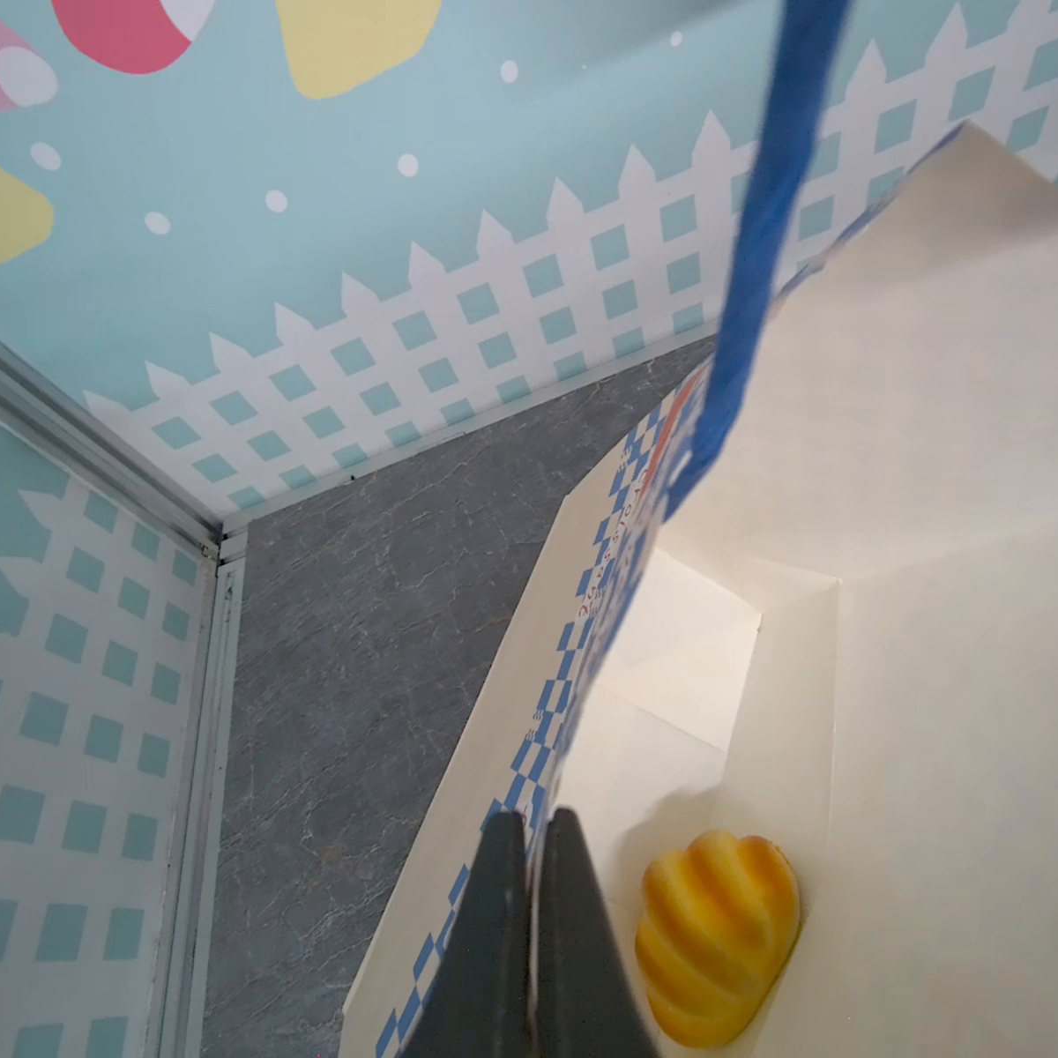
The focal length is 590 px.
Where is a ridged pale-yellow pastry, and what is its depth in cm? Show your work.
Location: (721, 890)
Edges: (637, 930), (791, 949)
Span in the image = √((791 - 637)² + (949 - 930)²) = 155 px
Physical span ≈ 6.3 cm
Depth = focal length × physical span / span in the image = 590 × 6.3 / 155 = 24.0 cm
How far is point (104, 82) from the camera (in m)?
0.350
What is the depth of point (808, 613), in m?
0.308
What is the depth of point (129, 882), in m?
0.440
